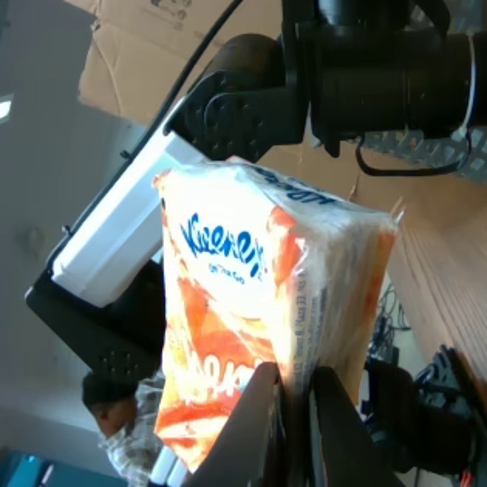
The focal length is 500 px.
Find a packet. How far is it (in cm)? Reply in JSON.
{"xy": [274, 249], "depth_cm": 8.9}
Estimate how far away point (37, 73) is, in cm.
348.1
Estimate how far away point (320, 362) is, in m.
0.09
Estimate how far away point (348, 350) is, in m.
0.10
